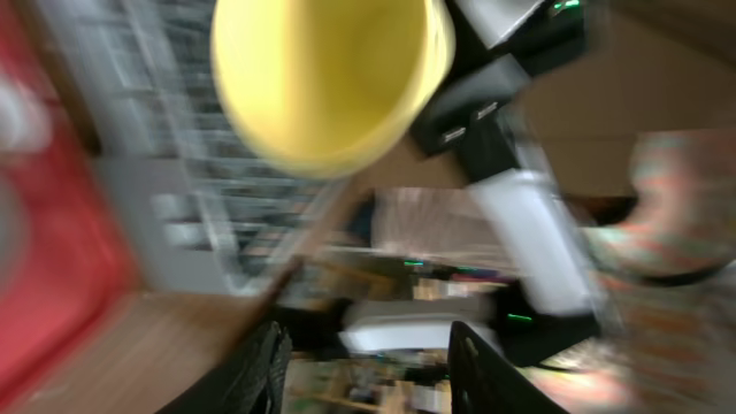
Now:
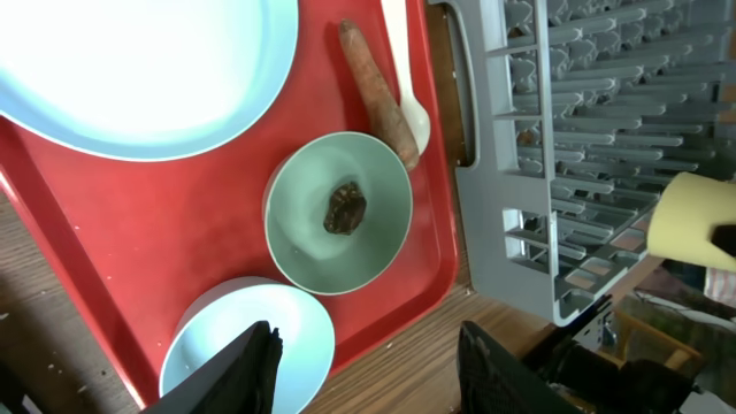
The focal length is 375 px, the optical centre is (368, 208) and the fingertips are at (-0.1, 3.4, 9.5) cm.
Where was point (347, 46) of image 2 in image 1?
out of view
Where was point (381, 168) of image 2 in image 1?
out of view
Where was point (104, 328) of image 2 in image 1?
out of view
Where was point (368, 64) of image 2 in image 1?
out of view
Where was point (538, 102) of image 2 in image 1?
[150, 78]
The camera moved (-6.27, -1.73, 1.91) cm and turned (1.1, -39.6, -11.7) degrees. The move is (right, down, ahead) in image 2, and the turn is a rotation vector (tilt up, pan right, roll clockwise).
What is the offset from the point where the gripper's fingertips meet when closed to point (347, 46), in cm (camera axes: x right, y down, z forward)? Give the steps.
Match in image 1: out of view, so can't triangulate
Depth by eye ≈ 27.7 cm
Right of the camera = (x - centre x) * depth / focal length = (347 - 368) * 27.7 / 375 = -1.6 cm
Down from the camera = (y - centre y) * depth / focal length = (46 - 208) * 27.7 / 375 = -12.0 cm
Offset = (right, down, depth) - fingertips = (-1.6, -12.0, 27.7) - (-0.1, 3.4, 9.5) = (-1.5, -15.4, 18.2) cm
Between the fingers? no
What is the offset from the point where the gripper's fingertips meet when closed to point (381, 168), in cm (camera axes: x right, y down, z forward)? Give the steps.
Match in image 1: out of view, so can't triangulate
Depth by eye ≈ 29.8 cm
Right of the camera = (x - centre x) * depth / focal length = (381 - 368) * 29.8 / 375 = 1.0 cm
Down from the camera = (y - centre y) * depth / focal length = (168 - 208) * 29.8 / 375 = -3.2 cm
Offset = (right, down, depth) - fingertips = (1.0, -3.2, 29.8) - (-0.1, 3.4, 9.5) = (1.1, -6.6, 20.3) cm
Between the fingers? no
